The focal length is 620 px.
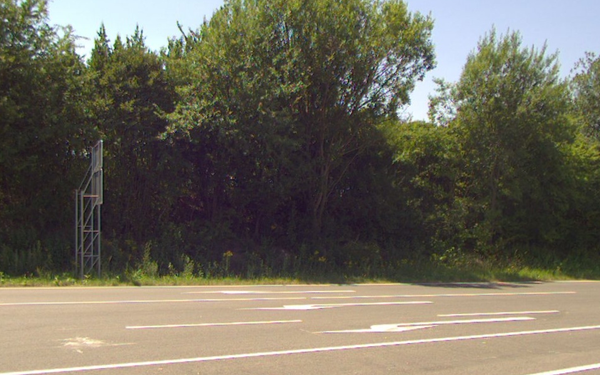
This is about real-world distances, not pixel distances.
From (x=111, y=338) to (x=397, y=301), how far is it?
7056 millimetres

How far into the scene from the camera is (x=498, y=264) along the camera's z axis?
29.4m

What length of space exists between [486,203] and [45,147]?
20490mm

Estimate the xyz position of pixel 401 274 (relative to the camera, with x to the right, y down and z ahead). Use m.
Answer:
(3.38, 2.87, 21.45)

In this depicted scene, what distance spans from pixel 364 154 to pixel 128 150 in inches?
467

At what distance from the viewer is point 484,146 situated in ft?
103

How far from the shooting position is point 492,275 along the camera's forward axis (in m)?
23.3

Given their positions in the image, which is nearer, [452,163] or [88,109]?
[88,109]

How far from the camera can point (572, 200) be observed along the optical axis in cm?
3418

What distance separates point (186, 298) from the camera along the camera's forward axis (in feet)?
42.3

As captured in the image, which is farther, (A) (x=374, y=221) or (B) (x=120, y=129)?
(A) (x=374, y=221)

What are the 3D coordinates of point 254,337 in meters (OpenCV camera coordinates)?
(-0.63, 1.98, 8.35)

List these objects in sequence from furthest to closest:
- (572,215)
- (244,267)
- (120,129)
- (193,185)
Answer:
(572,215) > (193,185) > (120,129) > (244,267)

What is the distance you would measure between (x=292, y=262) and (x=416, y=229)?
8269 mm

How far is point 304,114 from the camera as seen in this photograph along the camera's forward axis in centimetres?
2537

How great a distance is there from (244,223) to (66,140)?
8658 mm

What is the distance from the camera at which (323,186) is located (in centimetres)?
2724

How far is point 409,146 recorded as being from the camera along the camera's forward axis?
2924 centimetres

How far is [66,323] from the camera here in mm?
8946

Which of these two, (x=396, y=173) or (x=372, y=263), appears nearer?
(x=372, y=263)

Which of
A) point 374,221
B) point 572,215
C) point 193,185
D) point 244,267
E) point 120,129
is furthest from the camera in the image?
point 572,215

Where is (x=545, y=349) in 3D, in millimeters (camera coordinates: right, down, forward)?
(3147, 2029, 8287)

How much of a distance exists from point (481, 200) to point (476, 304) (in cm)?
2063
